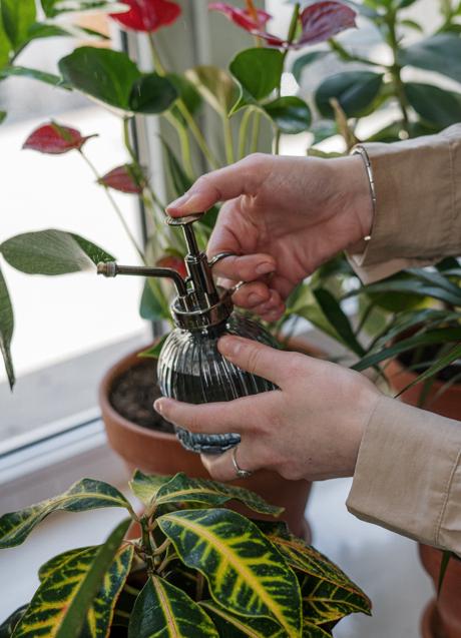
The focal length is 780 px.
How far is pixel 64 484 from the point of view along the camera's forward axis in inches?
40.0

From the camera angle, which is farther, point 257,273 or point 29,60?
point 29,60

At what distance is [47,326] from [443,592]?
26.0 inches

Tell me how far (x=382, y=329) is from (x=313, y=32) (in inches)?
18.2

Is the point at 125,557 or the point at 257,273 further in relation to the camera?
the point at 257,273

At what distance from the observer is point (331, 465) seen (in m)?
0.61

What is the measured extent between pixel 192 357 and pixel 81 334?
57 cm

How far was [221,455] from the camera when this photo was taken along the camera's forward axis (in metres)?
0.68

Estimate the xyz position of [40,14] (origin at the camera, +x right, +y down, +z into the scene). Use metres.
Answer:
(-0.23, -0.37, 0.96)

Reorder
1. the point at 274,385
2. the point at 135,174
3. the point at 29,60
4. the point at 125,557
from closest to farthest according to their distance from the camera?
1. the point at 125,557
2. the point at 274,385
3. the point at 135,174
4. the point at 29,60

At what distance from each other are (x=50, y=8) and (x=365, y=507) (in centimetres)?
53

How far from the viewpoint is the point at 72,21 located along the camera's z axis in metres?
0.97

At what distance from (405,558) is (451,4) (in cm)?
84

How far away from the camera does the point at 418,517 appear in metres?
0.56

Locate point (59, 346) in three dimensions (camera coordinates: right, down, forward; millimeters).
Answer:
(-253, 40, 1157)

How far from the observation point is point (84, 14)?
982mm

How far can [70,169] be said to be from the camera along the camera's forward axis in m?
1.09

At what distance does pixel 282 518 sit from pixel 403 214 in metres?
0.33

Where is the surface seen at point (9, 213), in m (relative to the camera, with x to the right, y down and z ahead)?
(-0.29, -0.14, 1.04)

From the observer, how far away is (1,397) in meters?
1.11

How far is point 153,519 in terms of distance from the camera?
601 millimetres

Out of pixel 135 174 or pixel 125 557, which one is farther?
pixel 135 174

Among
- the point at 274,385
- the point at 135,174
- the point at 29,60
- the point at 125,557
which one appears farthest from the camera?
the point at 29,60
